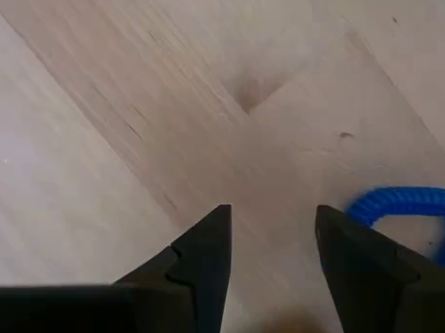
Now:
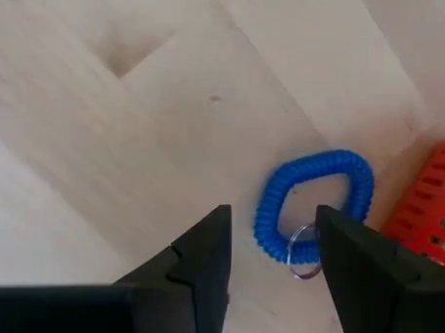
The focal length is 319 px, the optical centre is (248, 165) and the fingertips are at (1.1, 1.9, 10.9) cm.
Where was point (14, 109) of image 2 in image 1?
[146, 141]
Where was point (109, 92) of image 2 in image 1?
[235, 126]
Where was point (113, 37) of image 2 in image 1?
[245, 73]
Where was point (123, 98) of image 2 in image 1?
[248, 131]
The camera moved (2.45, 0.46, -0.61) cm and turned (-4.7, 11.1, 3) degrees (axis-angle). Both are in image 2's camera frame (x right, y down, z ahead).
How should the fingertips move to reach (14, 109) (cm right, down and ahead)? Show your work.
Same point in image 1: (146, 141)
Lens distortion: small
With the camera's turn undone = (146, 141) rotated by (4.7, -11.1, -3) degrees = (69, 119)
Shift in x = 69 − 14 = 55 px
Pixels from centre = 69 − 248 = -179 px
Depth = (focal length × move right − pixels from centre × move ahead) / shift = (319 × 2.45 − (-179) × (-0.61)) / 55 = (781.55 − 109.19) / 55 = 672.36 / 55 = 12.2 cm
Right of the camera = (x − centre x) × depth / focal length = (14 − 248) × 12.2 / 319 = -8.9 cm
Down from the camera = (y − centre y) × depth / focal length = (109 − 165) × 12.2 / 319 = -2.1 cm
From the fingertips = (right, down, depth) − fingertips = (-8.9, -2.1, 12.2) − (1.1, 1.9, 10.9) = (-10.0, -4.0, 1.3) cm
Between the fingers? no
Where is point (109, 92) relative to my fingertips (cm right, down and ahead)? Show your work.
Same point in image 1: (235, 126)
Lens distortion: small
With the camera's turn undone = (235, 126) rotated by (4.7, -11.1, -3) degrees = (168, 100)
Shift in x = 168 − 109 = 59 px
Pixels from centre = 168 − 248 = -80 px
Depth = (focal length × move right − pixels from centre × move ahead) / shift = (319 × 2.45 − (-80) × (-0.61)) / 59 = (781.55 − 48.8) / 59 = 732.75 / 59 = 12.4 cm
Right of the camera = (x − centre x) × depth / focal length = (109 − 248) × 12.4 / 319 = -5.4 cm
Down from the camera = (y − centre y) × depth / focal length = (92 − 165) × 12.4 / 319 = -2.8 cm
From the fingertips = (right, down, depth) − fingertips = (-5.4, -2.8, 12.4) − (1.1, 1.9, 10.9) = (-6.5, -4.7, 1.5) cm
Between the fingers? no
